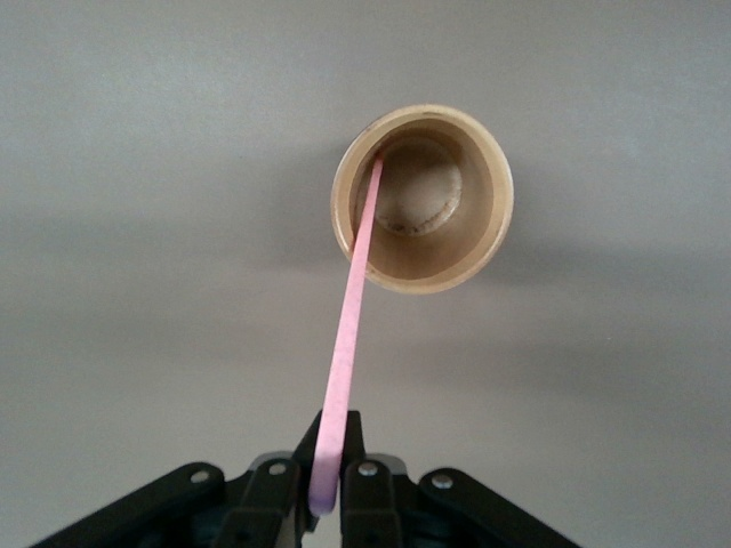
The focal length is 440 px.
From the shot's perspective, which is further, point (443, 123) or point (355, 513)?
point (443, 123)

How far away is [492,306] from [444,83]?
16.3 centimetres

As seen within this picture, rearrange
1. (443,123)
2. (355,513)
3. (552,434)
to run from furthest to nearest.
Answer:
(552,434), (443,123), (355,513)

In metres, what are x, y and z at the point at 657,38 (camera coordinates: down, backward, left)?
(-0.154, -0.284, -0.188)

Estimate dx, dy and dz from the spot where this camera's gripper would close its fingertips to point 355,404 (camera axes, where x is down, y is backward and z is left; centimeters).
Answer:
(4.6, -19.7, -0.1)

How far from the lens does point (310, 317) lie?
0.346m

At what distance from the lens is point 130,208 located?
333 millimetres

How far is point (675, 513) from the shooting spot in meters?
0.367

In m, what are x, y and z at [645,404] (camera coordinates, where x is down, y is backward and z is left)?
(0.102, -0.345, -0.219)

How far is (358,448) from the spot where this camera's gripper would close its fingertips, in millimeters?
33

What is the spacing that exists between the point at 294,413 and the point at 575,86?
323mm

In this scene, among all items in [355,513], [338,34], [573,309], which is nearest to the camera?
[355,513]

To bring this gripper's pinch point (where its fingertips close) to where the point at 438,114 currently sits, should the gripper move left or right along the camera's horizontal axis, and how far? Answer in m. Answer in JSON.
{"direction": "right", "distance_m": 0.041}

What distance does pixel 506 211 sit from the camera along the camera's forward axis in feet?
0.642

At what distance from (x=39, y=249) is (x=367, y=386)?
282 millimetres

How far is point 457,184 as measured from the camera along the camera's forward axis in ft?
1.003

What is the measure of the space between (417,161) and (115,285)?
254 millimetres

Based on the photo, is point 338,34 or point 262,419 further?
point 262,419

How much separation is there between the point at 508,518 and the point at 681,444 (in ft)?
1.140

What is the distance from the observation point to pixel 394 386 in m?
0.355

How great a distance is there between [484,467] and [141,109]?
1.269ft

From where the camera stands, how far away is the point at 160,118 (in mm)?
316

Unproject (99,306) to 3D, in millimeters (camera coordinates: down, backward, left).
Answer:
(25, -354, 217)

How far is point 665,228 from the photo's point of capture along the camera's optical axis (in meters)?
0.313

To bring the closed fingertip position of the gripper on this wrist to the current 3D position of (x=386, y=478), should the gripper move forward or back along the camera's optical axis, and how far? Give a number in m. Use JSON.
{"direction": "back", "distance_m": 0.050}

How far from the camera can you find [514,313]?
1.097 ft

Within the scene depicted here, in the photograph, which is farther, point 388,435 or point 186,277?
point 388,435
